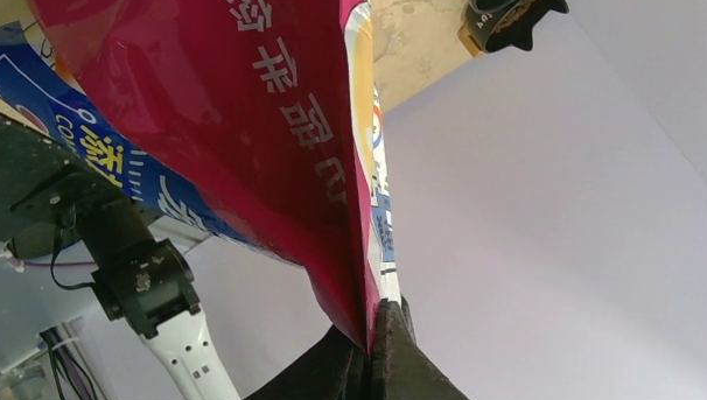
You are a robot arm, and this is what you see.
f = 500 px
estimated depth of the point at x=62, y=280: 68.3 centimeters
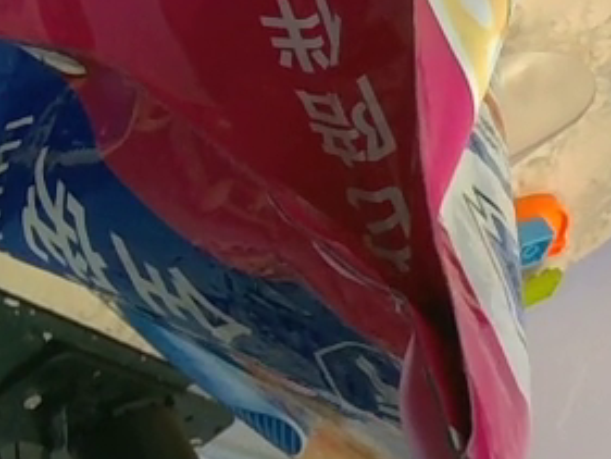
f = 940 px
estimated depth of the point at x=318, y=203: 11.9 centimeters
